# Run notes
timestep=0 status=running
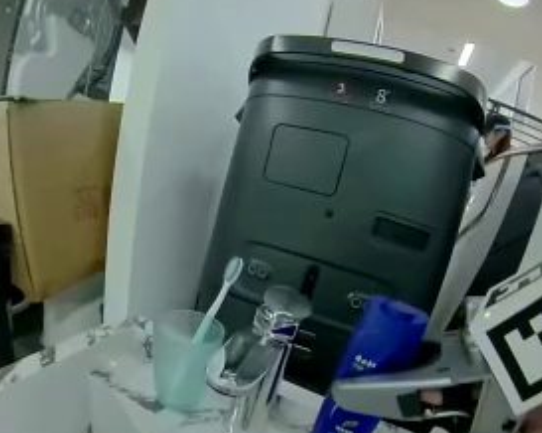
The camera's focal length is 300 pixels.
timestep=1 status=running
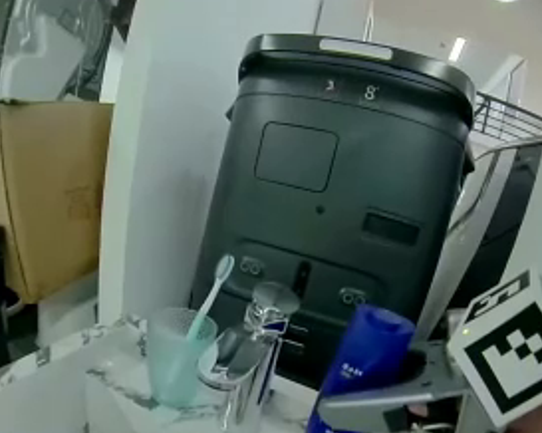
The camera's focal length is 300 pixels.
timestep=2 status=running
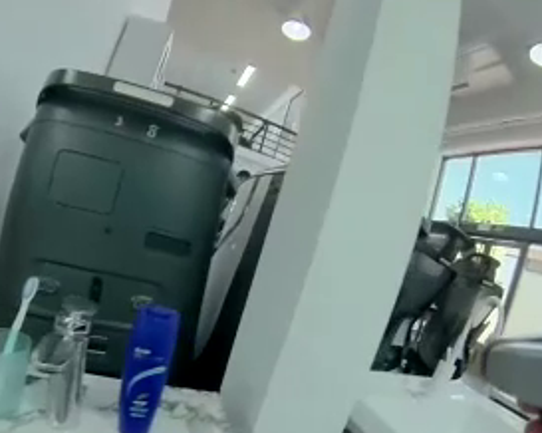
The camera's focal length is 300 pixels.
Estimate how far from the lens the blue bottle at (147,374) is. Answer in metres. around 0.299 m
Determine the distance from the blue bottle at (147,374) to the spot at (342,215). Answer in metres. around 0.376 m
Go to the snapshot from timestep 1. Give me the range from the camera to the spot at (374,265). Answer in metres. around 0.598 m
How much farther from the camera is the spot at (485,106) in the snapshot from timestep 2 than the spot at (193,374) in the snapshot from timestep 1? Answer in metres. 4.800 m
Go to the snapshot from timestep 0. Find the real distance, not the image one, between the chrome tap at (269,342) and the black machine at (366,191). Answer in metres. around 0.439 m
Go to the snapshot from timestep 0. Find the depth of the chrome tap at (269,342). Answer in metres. around 0.226 m
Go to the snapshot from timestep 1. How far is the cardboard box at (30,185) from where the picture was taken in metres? around 0.548 m
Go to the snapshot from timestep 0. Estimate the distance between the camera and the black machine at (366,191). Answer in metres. around 0.593 m
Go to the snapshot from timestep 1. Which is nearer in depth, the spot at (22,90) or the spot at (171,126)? the spot at (171,126)
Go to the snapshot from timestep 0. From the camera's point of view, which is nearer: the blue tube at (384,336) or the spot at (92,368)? the blue tube at (384,336)
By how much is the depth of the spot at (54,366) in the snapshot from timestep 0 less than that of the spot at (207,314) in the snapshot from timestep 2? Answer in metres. 0.832 m
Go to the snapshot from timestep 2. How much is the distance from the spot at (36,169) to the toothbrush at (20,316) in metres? around 0.427 m
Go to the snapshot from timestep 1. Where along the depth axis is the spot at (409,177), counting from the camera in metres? around 0.583 m
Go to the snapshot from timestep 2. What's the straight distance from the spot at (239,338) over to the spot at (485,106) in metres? around 6.437 m
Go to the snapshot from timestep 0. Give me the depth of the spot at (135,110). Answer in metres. around 0.666 m
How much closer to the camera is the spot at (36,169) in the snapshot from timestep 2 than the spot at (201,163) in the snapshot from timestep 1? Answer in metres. 0.320 m
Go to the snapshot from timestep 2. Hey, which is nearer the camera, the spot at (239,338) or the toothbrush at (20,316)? the toothbrush at (20,316)
